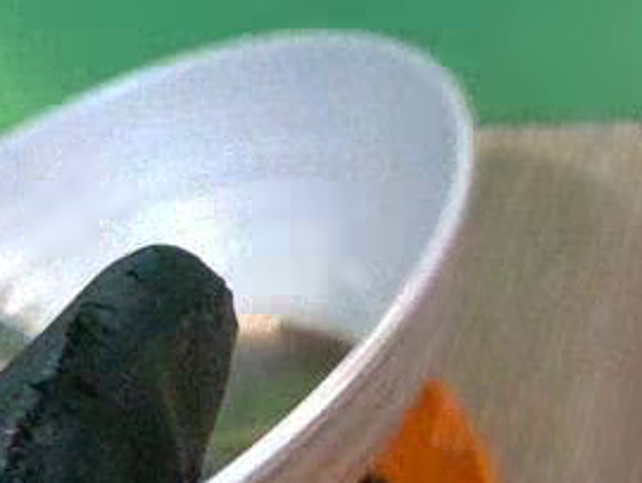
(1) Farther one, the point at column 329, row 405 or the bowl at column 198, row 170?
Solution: the bowl at column 198, row 170
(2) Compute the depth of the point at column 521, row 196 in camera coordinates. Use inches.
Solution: approx. 11.3 in
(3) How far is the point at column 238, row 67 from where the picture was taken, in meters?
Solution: approx. 0.241 m
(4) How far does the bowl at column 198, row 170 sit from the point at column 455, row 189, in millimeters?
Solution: approx. 99 mm
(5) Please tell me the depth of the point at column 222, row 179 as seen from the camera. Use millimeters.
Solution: approx. 247 mm
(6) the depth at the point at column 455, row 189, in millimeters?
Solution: approx. 167 mm
